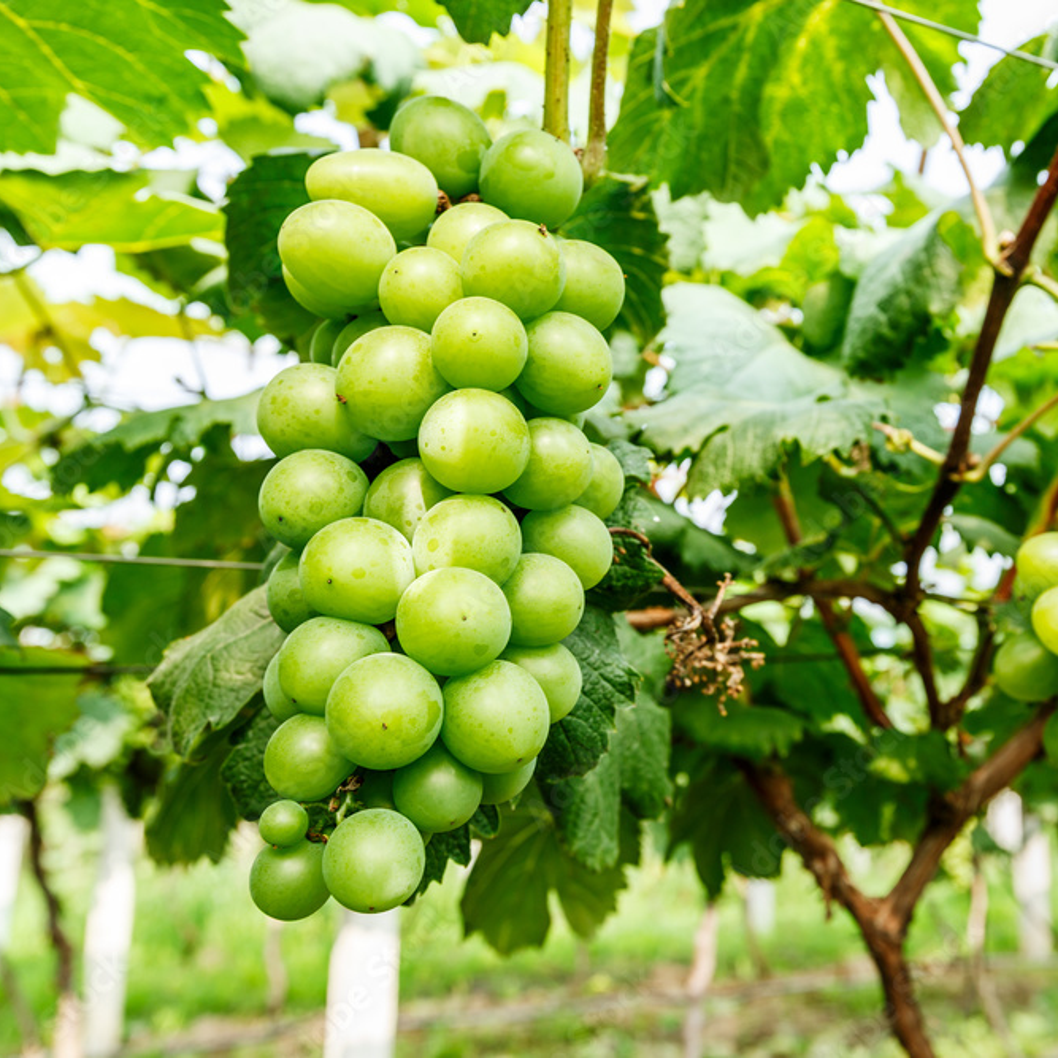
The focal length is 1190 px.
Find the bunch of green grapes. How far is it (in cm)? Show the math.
Pixel: (429, 498)
Endpoints: (371, 911), (473, 118)
Span in pixels = sqrt((473 - 371)^2 + (911 - 118)^2) = 800 px
Physical span ≈ 16.3 cm
Distance from the camera = focal length * physical span / span in pixels = 1190 * 16.3 / 800 = 24.2 cm
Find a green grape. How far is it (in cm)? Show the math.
Pixel: (378, 187)
Endpoints: (311, 165), (437, 207)
Span in pixels = sqrt((437 - 311)^2 + (207 - 165)^2) = 133 px
Physical span ≈ 2.9 cm
Distance from the camera = focal length * physical span / span in pixels = 1190 * 2.9 / 133 = 25.9 cm
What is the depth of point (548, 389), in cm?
25.4
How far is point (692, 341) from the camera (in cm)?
46.4
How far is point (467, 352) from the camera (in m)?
0.24
